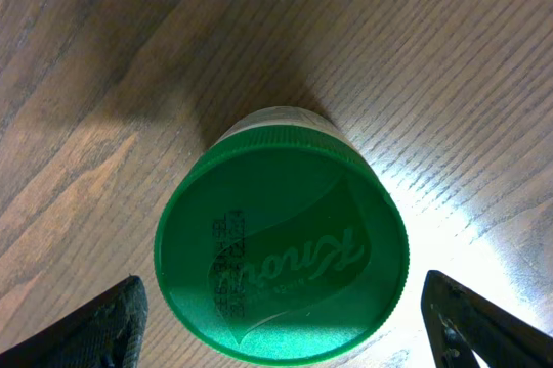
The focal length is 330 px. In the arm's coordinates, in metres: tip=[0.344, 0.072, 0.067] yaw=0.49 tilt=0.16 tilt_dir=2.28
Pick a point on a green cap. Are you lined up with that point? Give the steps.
Green cap: pixel (283, 249)
Where the gripper would land: (277, 304)
Gap right in the image ~ 0.002 m
Gap up in the image ~ 0.018 m
Image right, in the arm's axes = (cos(yaw), sin(yaw)) = (cos(0.49), sin(0.49)) = (0.882, 0.471)
Image up, in the arm's axes = (-sin(yaw), cos(yaw)) = (-0.471, 0.882)
Move = gap right * image right + gap up * image up = 0.002 * (0.882, 0.471) + 0.018 * (-0.471, 0.882) = (-0.007, 0.017) m
Goal = tip + move = (0.344, 0.072) + (-0.007, 0.017) = (0.337, 0.089) m
Distance to move = sqrt((-0.007)**2 + 0.017**2) = 0.018 m
Lined up (within 0.02 m)? 0.018 < 0.02, so yes
